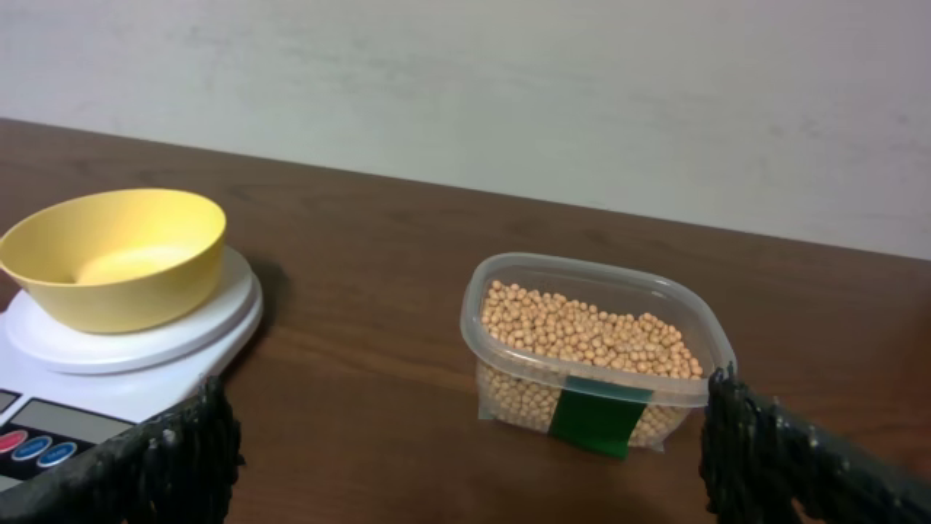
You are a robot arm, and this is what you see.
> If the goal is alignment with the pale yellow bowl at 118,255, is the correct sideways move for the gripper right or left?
left
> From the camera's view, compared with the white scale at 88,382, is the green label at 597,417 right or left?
right
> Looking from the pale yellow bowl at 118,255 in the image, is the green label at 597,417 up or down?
down
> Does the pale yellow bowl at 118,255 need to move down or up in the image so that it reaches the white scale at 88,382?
down
